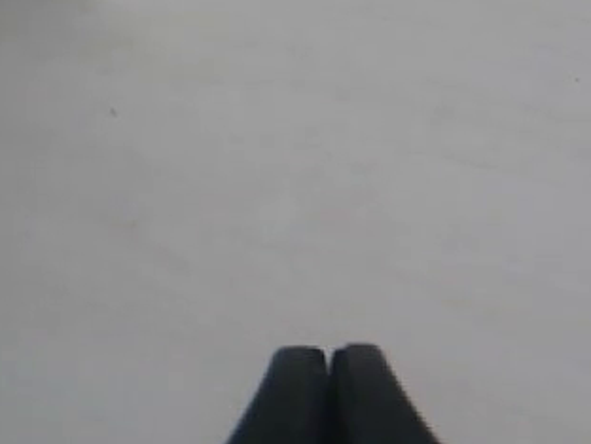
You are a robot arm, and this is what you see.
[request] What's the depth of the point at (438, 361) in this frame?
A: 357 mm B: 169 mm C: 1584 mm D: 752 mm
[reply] A
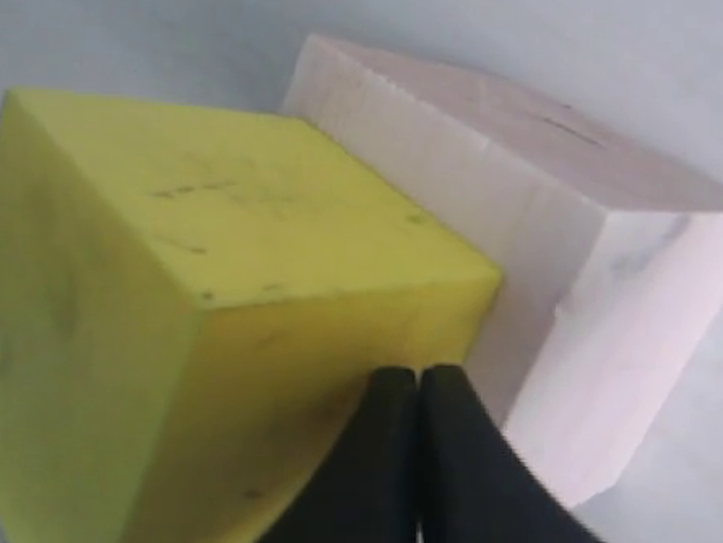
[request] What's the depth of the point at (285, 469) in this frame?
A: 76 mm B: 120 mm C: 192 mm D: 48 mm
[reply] B
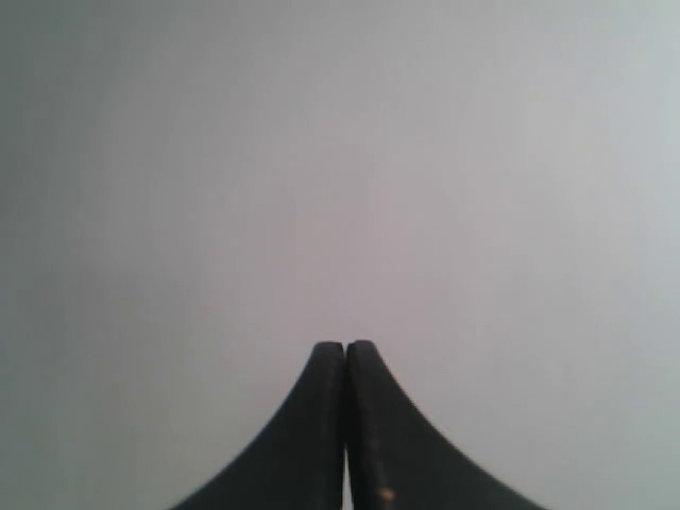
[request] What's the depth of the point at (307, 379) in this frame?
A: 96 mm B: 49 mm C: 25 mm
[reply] A
